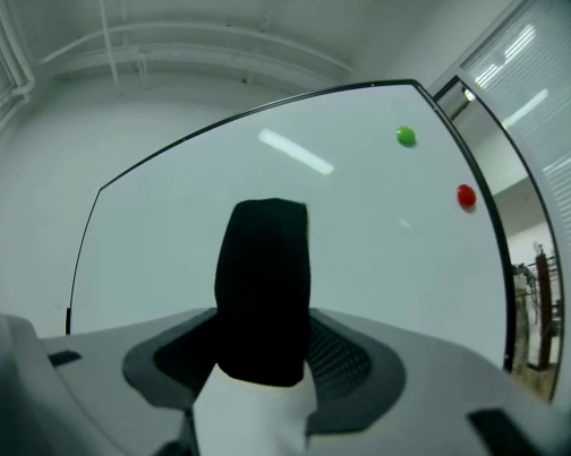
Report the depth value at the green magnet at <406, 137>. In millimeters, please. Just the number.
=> 210
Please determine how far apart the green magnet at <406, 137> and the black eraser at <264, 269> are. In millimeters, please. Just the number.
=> 272
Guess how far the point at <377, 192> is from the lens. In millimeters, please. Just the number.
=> 199
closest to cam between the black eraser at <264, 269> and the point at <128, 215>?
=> black eraser at <264, 269>
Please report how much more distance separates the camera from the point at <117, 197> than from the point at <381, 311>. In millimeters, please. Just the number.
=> 262
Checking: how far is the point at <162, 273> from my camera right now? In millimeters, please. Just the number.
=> 253
